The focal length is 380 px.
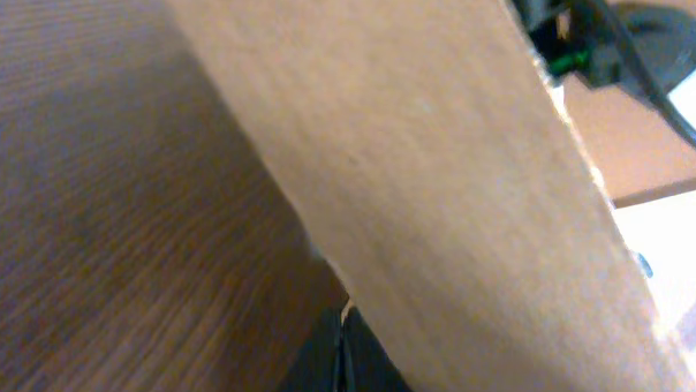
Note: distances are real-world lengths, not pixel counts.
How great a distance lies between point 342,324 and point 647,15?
12.18 inches

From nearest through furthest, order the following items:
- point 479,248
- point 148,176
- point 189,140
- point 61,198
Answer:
point 479,248
point 61,198
point 148,176
point 189,140

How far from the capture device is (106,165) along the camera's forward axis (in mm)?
127

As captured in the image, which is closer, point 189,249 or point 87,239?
point 87,239

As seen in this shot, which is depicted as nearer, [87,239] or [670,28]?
[87,239]

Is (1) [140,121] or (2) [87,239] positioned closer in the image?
(2) [87,239]

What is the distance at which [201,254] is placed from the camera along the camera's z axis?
0.148m

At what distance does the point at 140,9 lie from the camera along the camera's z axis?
160mm

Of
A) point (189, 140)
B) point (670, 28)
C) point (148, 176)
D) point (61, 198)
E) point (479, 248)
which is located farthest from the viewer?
point (670, 28)

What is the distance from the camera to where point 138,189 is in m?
0.135

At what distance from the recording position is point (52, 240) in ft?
0.353

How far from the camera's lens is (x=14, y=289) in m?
0.097

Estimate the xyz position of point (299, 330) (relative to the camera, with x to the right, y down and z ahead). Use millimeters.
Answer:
(-24, 65, 182)

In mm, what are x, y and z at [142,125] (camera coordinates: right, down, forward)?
(-79, -27, 144)

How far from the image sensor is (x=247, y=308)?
159 millimetres

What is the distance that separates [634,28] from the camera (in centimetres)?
25.5

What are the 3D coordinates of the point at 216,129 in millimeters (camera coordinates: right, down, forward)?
(-62, -31, 177)

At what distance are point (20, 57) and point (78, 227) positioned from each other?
0.056 meters

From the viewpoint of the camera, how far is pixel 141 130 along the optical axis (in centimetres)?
14.3

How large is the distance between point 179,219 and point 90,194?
0.032 metres

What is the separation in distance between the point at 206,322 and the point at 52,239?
0.058 metres
